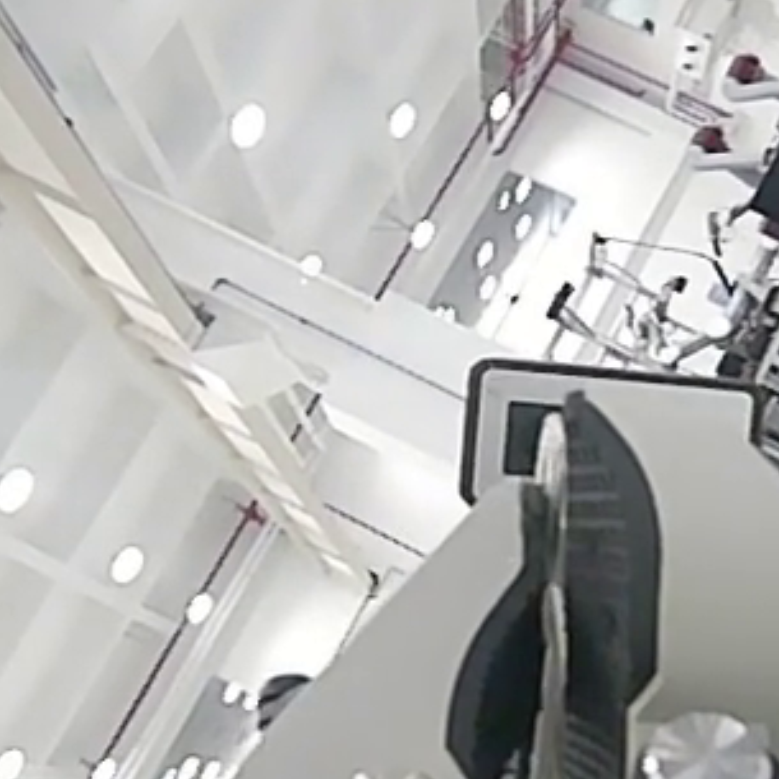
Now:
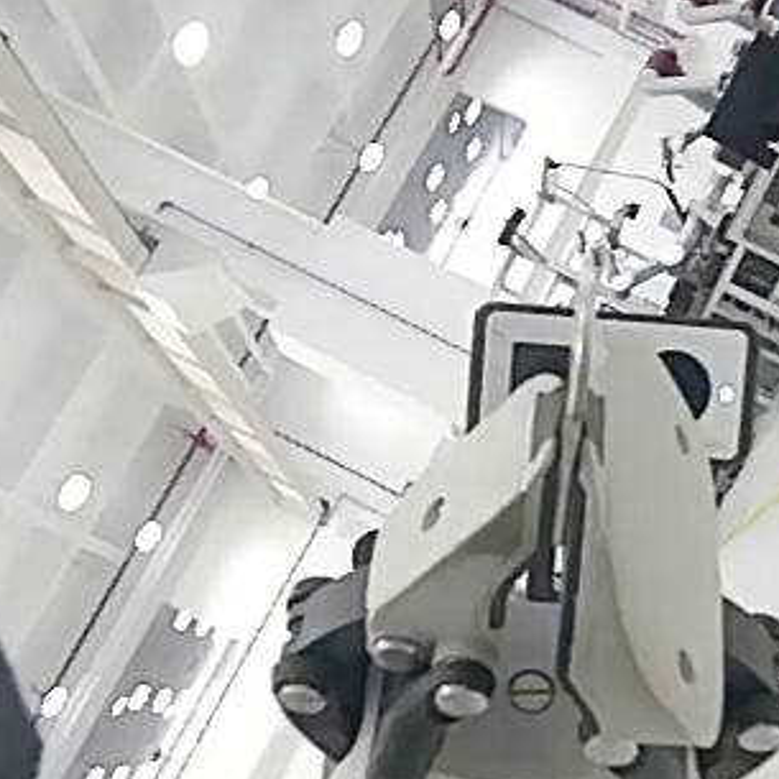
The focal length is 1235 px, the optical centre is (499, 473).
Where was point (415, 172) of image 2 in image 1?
[465, 248]
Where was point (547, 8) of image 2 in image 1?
[596, 89]
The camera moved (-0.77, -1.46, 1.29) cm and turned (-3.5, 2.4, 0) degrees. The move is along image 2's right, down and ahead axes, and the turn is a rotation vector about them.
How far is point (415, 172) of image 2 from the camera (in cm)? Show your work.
Same point in image 1: (465, 248)
Lens distortion: small
Corrected for the turn = (465, 248) rotated by (3.5, -2.4, 0) degrees = (412, 169)
Disparity in x = 412 - 415 = -3 px, too small to triangulate
Depth ≈ 653.8 cm
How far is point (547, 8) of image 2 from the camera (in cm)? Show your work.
Same point in image 1: (596, 89)
Lens distortion: small
Corrected for the turn = (596, 89) rotated by (3.5, -2.4, 0) degrees = (546, 6)
Disparity in y = 6 - 8 = -2 px, too small to triangulate
Depth ≈ 680.1 cm
